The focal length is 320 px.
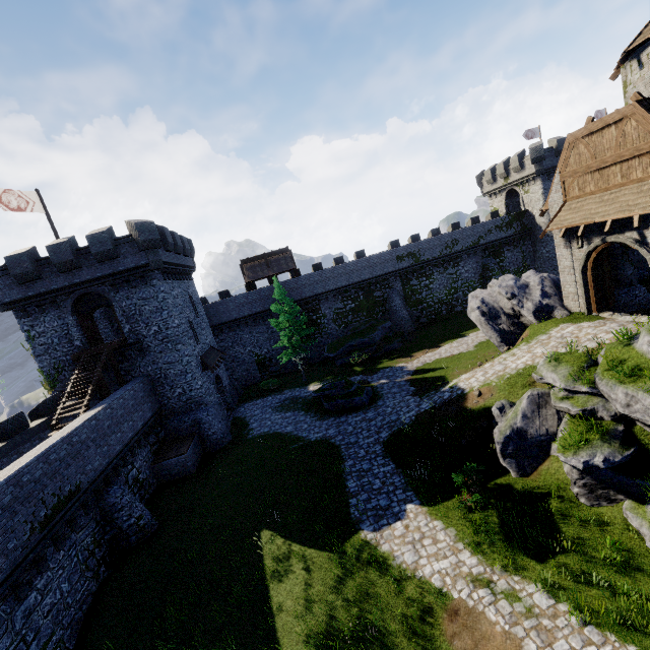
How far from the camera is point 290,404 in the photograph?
28.3 metres

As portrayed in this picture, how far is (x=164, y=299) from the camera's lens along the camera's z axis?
23.5 meters

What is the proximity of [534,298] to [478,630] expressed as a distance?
54.5 feet

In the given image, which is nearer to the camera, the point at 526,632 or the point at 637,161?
the point at 526,632

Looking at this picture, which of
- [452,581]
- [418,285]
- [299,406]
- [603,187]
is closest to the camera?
[452,581]

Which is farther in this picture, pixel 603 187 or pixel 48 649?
pixel 603 187

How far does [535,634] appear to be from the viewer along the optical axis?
8.37 m

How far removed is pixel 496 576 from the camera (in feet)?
32.7

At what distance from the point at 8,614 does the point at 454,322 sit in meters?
39.1

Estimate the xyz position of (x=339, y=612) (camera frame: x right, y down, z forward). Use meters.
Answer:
(0.49, 9.54, 10.77)

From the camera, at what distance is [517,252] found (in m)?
42.4

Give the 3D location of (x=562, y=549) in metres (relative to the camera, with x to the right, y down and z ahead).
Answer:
(7.35, 6.98, 10.08)

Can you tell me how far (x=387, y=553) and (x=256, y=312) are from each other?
2965 cm

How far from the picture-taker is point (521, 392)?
15.0m

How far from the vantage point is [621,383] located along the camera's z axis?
10.2m

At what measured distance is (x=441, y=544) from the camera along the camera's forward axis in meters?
11.5

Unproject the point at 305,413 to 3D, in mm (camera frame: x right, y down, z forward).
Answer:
(-1555, 6977, 25516)

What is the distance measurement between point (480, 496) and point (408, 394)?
34.6 feet

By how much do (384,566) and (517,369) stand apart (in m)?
10.9

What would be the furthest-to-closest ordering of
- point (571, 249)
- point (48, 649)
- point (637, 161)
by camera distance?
point (571, 249) → point (637, 161) → point (48, 649)

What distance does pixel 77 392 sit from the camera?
18.5 m

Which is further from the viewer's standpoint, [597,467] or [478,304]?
[478,304]

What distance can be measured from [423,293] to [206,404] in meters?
28.8
